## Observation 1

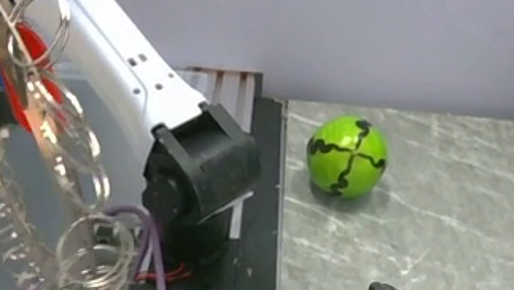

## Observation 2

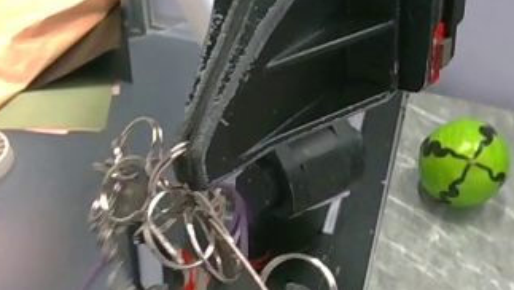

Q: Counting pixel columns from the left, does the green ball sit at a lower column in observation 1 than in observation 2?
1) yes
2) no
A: 1)
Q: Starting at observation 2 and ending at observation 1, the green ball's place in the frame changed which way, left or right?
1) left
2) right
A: 1)
